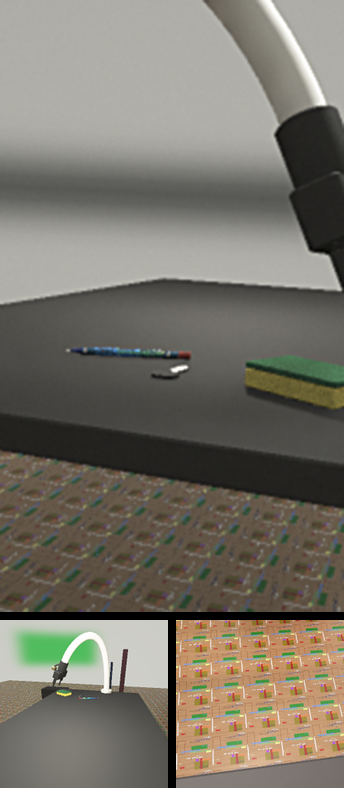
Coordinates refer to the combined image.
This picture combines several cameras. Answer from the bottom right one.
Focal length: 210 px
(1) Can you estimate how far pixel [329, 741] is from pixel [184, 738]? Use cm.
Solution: Best guess: 68.4 centimetres.
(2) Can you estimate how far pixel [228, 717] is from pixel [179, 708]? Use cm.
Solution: Best guess: 24.3 centimetres.
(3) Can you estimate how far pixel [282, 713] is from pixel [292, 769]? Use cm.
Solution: Best guess: 90.3 centimetres.
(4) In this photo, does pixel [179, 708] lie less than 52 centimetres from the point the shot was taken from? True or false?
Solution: False
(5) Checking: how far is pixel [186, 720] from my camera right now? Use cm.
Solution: Maybe 111.1 centimetres.
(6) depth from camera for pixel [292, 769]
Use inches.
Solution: It's 7.0 inches away.
